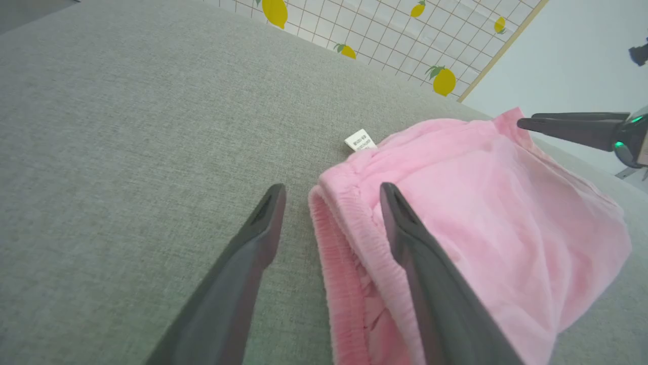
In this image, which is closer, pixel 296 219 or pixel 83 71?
pixel 296 219

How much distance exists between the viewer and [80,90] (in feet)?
0.50

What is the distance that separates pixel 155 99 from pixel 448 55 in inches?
33.02

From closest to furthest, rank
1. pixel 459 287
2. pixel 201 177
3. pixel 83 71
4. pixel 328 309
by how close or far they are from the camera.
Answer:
pixel 459 287 → pixel 328 309 → pixel 201 177 → pixel 83 71

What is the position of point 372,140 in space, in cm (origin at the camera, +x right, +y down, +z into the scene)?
(4.2, -2.7, 20.7)

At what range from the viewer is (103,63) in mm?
174

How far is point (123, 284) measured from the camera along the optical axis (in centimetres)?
10.1

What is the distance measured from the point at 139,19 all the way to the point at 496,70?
3.691 ft

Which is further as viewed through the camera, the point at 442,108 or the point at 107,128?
the point at 442,108

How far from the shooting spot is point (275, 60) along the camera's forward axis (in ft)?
0.80

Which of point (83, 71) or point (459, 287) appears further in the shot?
point (83, 71)

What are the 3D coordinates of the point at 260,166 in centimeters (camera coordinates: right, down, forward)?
(-3.9, -0.4, 15.7)

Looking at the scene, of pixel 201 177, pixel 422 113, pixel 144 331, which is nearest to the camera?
pixel 144 331

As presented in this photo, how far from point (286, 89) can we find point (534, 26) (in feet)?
3.42

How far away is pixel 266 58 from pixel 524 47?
104.8 cm

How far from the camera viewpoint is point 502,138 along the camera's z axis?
275 mm

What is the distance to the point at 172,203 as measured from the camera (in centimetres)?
12.6

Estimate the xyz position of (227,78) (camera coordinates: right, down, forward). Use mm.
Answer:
(-77, -77, 201)

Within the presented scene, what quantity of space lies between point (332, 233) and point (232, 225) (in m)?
0.05

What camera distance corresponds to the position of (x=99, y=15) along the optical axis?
0.22 meters

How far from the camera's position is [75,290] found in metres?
0.09

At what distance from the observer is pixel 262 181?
0.15 m

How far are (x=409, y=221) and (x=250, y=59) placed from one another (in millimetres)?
214
